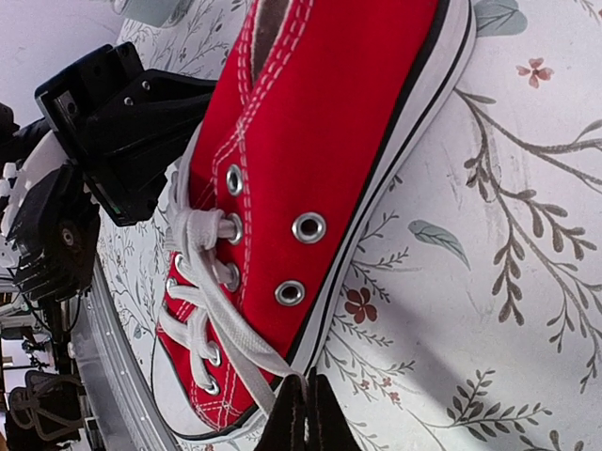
distance between the surface at (221, 272) and the surface at (54, 375) (m) = 2.622
camera-to-surface at (228, 173) distance (m) = 0.097
the surface at (165, 181) or the surface at (54, 375) in front = surface at (165, 181)
the surface at (228, 173) distance from the surface at (58, 382) (m) = 2.586
range to the surface at (442, 405) (m) = 0.091
farther target (the surface at (156, 356), the surface at (58, 382)) = surface at (58, 382)
measured depth of the surface at (221, 272) (m) = 0.097
Euclidean the surface at (442, 405)–the surface at (156, 356) (m) = 0.137
